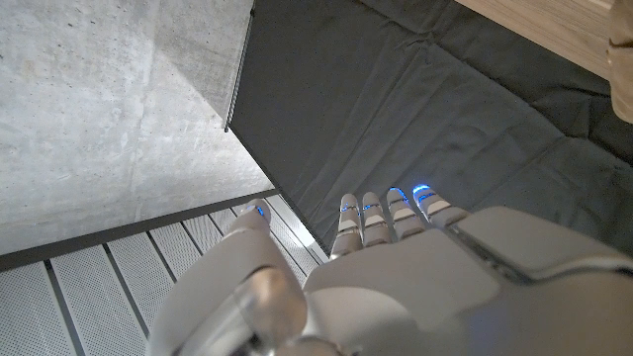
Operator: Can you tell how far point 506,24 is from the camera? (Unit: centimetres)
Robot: 44.9
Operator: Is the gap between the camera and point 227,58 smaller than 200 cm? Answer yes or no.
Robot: yes
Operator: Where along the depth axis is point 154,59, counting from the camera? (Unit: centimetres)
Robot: 85.6
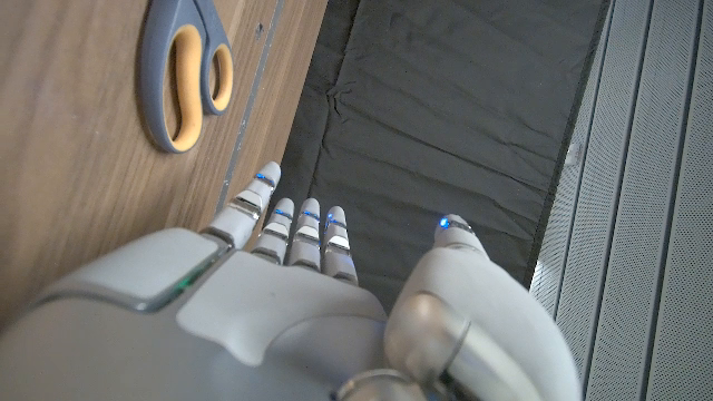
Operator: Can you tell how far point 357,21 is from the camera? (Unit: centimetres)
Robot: 66.9
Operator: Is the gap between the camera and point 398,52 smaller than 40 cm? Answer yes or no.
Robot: no
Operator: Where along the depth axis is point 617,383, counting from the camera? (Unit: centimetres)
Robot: 105.5
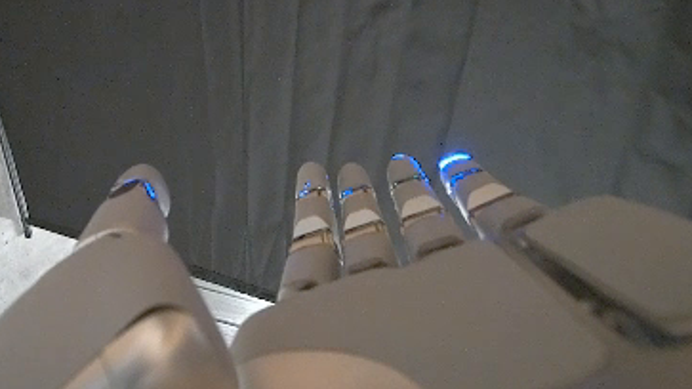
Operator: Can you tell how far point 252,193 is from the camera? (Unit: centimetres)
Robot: 90.5
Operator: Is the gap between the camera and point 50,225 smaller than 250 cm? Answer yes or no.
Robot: yes
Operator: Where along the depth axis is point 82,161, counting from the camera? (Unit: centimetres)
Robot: 97.4
